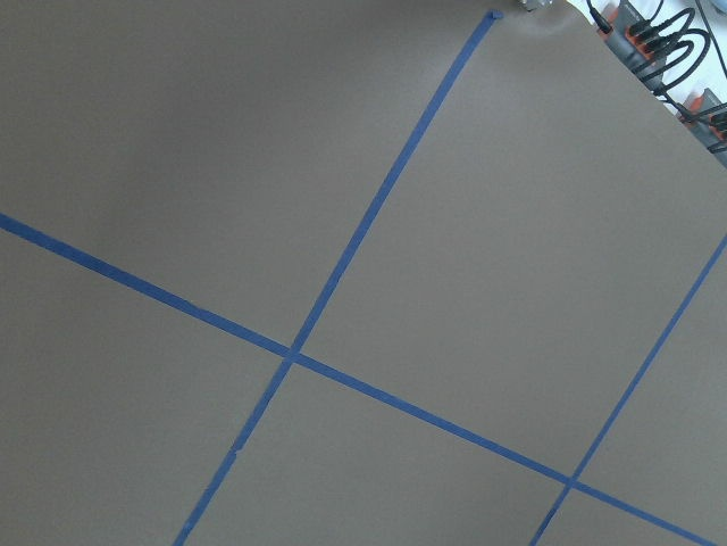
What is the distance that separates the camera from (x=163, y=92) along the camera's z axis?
1.290ft

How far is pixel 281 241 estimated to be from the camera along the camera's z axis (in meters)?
0.449

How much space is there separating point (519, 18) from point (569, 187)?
166 mm

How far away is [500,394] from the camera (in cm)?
56.4

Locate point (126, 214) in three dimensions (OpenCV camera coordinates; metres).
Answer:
(-0.182, -0.047, 0.405)

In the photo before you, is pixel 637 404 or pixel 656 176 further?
pixel 637 404

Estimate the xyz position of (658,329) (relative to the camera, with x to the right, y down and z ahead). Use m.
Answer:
(0.344, 0.062, 0.617)

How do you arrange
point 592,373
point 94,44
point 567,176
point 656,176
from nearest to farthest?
point 94,44, point 567,176, point 656,176, point 592,373

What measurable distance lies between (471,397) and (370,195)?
242mm

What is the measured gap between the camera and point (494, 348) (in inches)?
21.56

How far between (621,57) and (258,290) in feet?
1.590

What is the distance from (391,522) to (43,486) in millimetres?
329

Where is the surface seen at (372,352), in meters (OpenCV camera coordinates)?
(0.007, 0.072, 0.502)

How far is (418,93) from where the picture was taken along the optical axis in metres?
0.456

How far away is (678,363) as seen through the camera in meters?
0.642

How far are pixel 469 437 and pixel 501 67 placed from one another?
1.215ft

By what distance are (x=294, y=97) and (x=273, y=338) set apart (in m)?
0.204

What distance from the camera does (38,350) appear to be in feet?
1.335

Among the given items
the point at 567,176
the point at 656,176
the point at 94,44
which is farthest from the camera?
the point at 656,176

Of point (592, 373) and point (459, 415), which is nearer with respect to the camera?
point (459, 415)

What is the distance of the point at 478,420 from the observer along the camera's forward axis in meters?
0.563

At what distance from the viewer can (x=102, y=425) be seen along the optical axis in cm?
43.6

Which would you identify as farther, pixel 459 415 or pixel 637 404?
pixel 637 404
